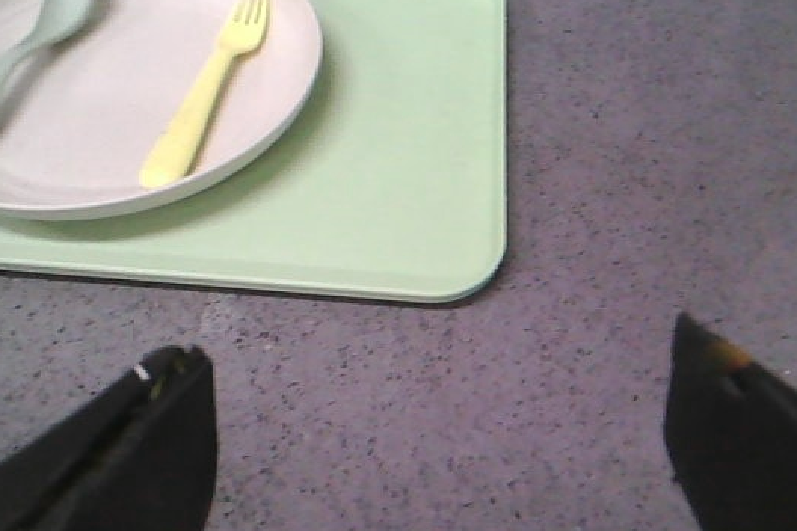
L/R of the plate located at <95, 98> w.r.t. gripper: left
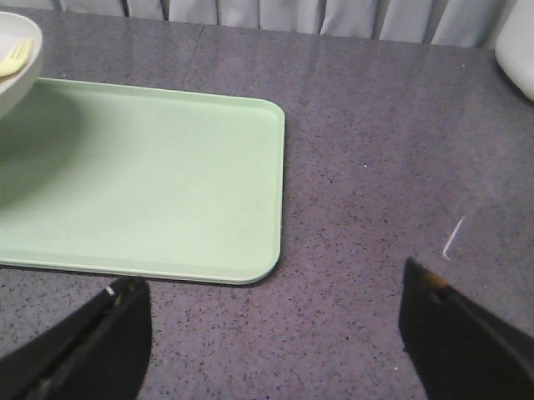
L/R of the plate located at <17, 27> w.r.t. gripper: left
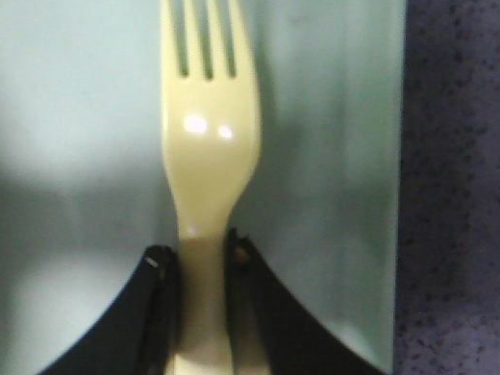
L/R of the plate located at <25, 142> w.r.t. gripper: left
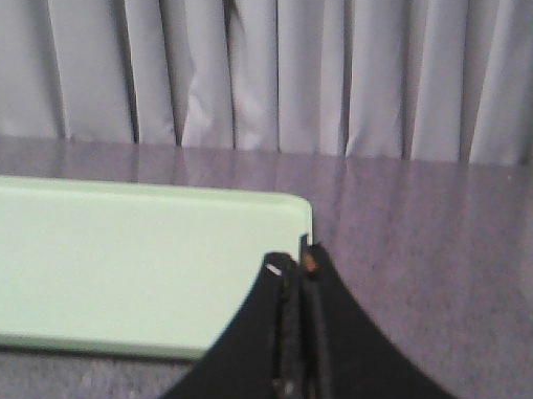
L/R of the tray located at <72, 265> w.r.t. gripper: left
